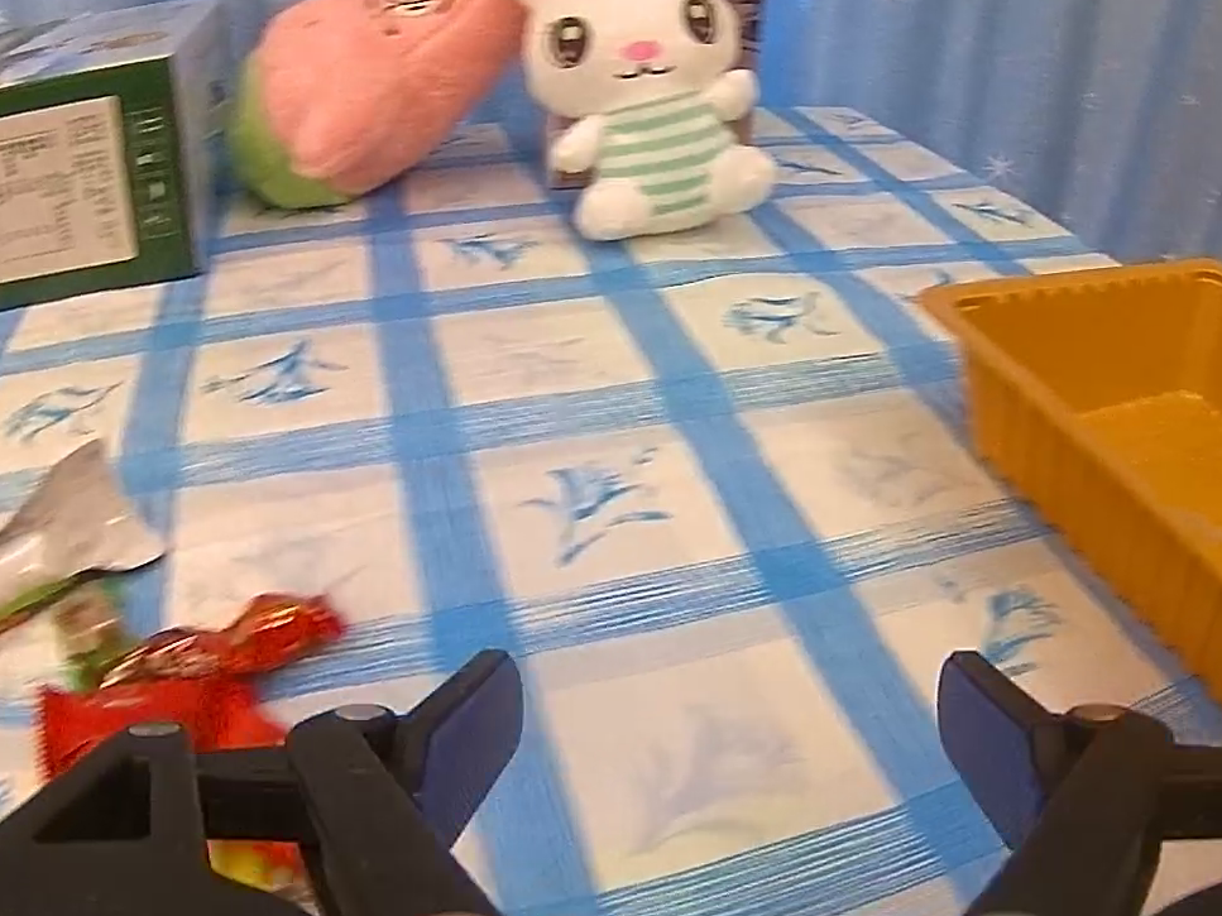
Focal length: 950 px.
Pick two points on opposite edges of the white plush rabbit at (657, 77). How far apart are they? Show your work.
Physical span ≈ 11.3 cm
Edges: (544, 106), (737, 58)
Apparent span = √((737 - 544)² + (106 - 58)²) = 199 px
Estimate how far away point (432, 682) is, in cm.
27.1
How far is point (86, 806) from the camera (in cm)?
7.1
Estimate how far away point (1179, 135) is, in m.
0.90
